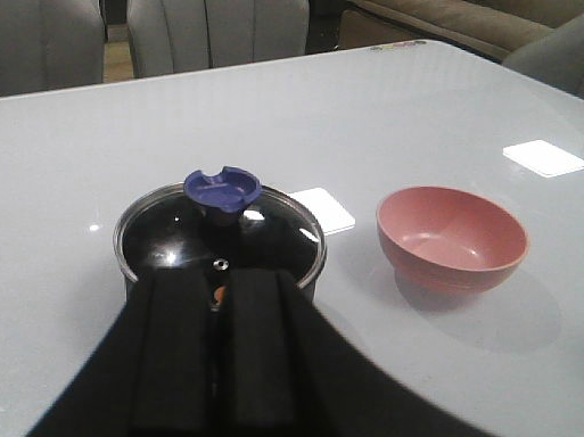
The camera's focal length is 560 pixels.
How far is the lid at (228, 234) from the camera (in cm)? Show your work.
Real span ≈ 17.4 cm
Edge pixels: (115, 232), (323, 237)
Apparent span = sqrt((323 - 115)^2 + (237 - 232)^2) = 208 px
Distance = focal length * real span / apparent span = 560 * 17.4 / 208 = 46.8 cm
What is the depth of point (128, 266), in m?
0.43
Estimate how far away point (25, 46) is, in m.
1.34
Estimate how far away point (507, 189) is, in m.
0.70
